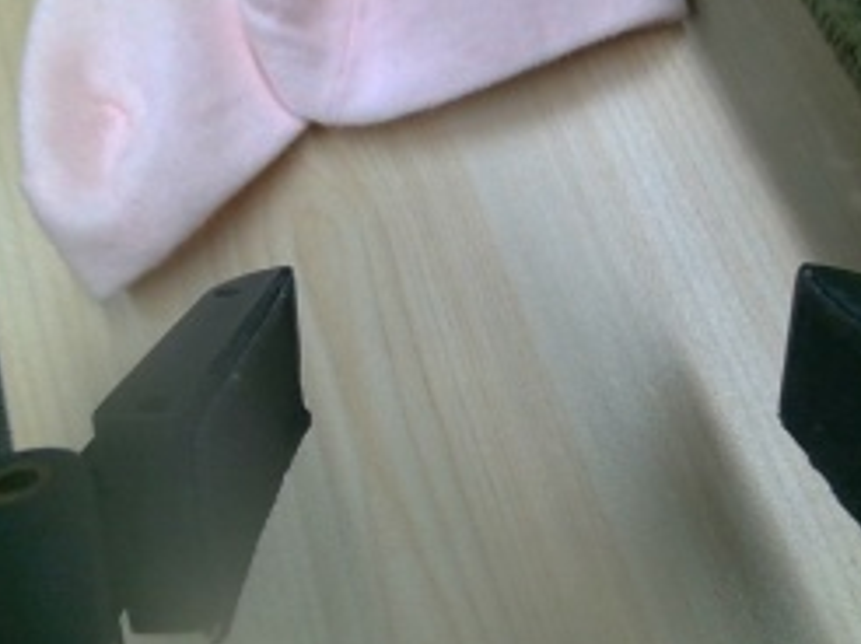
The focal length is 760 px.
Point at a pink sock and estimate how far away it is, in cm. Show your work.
Pixel: (159, 120)
Edge pixels: (21, 92), (249, 56)
Span in pixels = sqrt((249 - 21)^2 + (92 - 56)^2) = 231 px
Real span ≈ 4.8 cm
Distance = focal length * real span / span in pixels = 760 * 4.8 / 231 = 15.8 cm
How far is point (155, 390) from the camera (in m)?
0.072
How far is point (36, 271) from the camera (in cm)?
16.6
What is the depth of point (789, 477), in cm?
13.6
